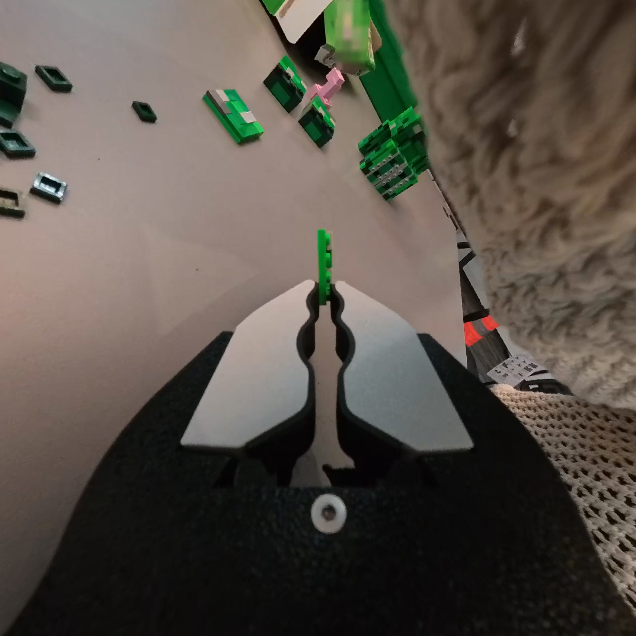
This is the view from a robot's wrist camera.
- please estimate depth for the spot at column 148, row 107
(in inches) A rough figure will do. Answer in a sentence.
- From where the picture was taken, the spot at column 148, row 107 is about 6 inches away.
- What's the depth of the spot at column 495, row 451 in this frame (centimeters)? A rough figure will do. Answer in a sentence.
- Along the camera's viewing axis, the spot at column 495, row 451 is 6 centimeters out.
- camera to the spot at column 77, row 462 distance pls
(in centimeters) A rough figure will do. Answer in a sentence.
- The spot at column 77, row 462 has a depth from the camera of 9 centimeters.
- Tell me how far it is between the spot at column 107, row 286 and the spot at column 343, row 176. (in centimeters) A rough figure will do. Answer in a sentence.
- In the real scene, the spot at column 107, row 286 and the spot at column 343, row 176 are separated by 28 centimeters, point to point.
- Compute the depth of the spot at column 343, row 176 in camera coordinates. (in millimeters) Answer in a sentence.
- Along the camera's viewing axis, the spot at column 343, row 176 is 323 millimeters out.
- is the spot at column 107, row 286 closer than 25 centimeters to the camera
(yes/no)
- Yes.
